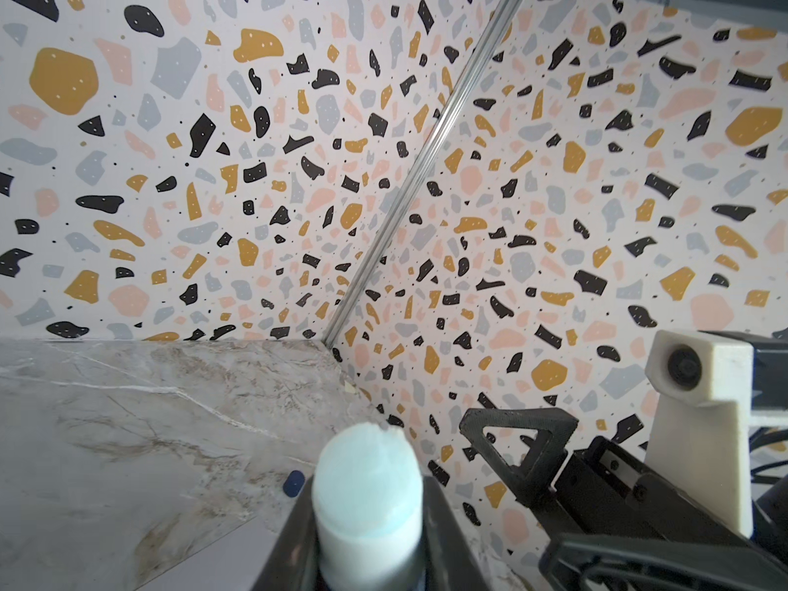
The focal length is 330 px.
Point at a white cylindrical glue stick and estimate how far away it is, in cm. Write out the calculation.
Location: (368, 481)
Edges: (313, 508), (421, 506)
Size in pixels = sqrt((421 - 313)**2 + (508 - 506)**2) = 108 px
Physical size ~ 2.1 cm
Depth = focal length * physical size / size in pixels = 330 * 2.1 / 108 = 6.4 cm
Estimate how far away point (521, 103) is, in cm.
71.6
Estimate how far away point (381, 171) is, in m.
0.762
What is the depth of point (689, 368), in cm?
16.3
